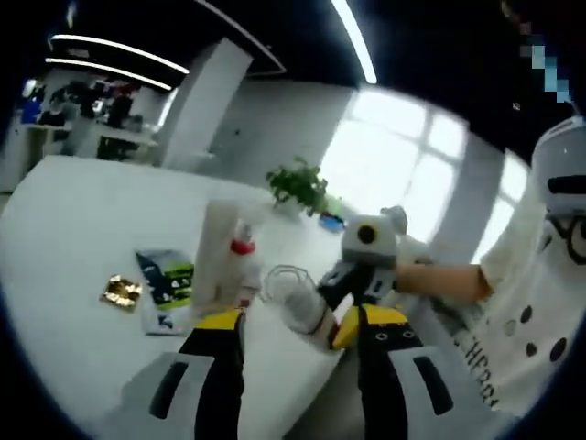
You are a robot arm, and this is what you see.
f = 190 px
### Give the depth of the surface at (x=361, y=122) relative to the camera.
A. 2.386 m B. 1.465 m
A

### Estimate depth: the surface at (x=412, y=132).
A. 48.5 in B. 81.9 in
B

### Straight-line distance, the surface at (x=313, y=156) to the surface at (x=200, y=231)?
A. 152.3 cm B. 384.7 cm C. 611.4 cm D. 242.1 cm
D

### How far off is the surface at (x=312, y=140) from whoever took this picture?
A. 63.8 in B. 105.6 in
B

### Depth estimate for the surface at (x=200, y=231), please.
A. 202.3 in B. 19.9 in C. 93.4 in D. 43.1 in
B

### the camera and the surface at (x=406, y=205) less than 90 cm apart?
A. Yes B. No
B

